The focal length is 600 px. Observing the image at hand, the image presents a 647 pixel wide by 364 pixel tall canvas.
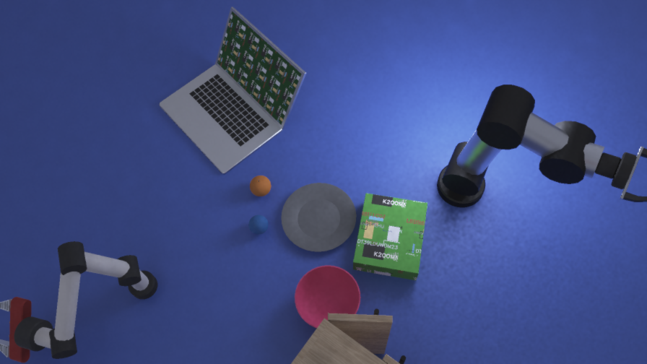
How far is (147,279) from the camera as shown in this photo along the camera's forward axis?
1.573 m

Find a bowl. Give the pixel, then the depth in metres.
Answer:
[326,294], 1.575 metres

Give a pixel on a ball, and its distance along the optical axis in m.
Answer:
(258, 224), 1.621 m

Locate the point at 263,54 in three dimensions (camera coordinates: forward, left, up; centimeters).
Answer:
(176.3, 17.9, 37.7)

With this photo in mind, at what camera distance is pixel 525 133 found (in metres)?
1.326

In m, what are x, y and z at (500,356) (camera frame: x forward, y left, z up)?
(1.489, -0.443, -0.436)

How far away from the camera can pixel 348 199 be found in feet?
5.523

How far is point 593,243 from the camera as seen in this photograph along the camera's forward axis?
63.52 inches

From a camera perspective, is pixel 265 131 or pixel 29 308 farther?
pixel 265 131

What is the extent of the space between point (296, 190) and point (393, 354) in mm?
524

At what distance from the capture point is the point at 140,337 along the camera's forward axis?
1.547 metres

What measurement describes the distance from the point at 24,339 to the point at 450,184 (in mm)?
1122

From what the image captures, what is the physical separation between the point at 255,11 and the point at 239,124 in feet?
1.519

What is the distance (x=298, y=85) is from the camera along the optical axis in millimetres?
1703

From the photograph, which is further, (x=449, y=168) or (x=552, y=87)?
(x=552, y=87)

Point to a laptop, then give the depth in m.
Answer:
(237, 96), 1.864 m

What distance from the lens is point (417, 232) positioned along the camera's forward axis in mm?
1584

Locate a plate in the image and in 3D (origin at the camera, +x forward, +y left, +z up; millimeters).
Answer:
[318, 217], at (1676, 13, -99)

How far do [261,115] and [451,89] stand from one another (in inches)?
23.47

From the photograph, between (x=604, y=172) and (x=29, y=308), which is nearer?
(x=604, y=172)

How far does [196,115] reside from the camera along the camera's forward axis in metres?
1.840
